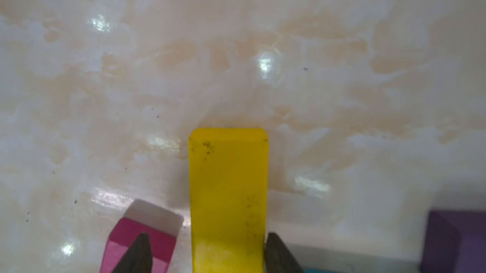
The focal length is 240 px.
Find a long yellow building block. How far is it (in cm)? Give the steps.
Position in the image: (227, 153)
Opposite edges: (191, 232), (264, 232)
Span in the image = 264 − 191 = 73 px
Actual span ≈ 2.7 cm
Depth = focal length × actual span / span in the image = 240 × 2.7 / 73 = 8.9 cm
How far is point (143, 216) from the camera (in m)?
0.113
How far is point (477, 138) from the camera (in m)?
0.091
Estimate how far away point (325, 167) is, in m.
0.099
